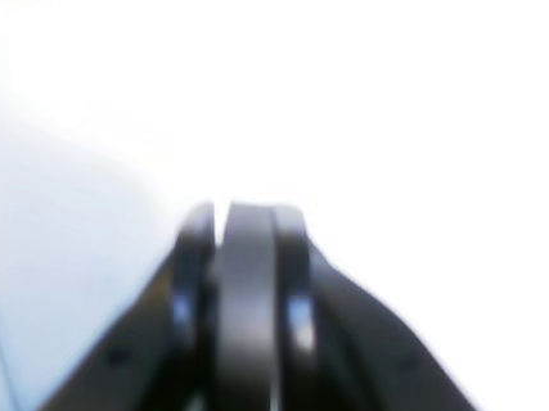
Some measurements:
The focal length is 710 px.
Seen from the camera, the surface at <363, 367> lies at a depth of 80 mm.
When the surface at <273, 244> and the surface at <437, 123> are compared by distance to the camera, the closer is the surface at <273, 244>.
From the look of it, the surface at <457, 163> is 209 mm from the camera.
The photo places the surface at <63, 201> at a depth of 201 mm.
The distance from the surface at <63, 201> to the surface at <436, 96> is 110 mm.
